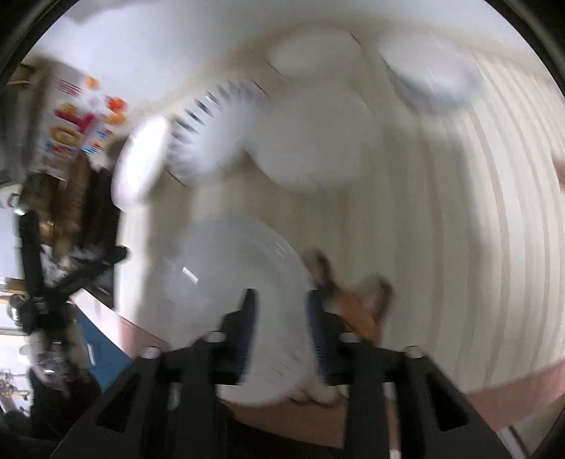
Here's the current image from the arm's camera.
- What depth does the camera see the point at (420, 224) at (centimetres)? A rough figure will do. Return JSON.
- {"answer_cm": 18}
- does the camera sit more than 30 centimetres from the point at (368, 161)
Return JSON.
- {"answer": false}
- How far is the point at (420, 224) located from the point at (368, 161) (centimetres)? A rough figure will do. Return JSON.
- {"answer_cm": 8}
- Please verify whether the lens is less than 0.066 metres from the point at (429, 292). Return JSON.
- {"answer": false}
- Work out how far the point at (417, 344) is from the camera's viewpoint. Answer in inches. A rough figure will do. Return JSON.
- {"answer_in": 6}
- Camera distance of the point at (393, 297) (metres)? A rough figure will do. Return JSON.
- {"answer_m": 0.18}
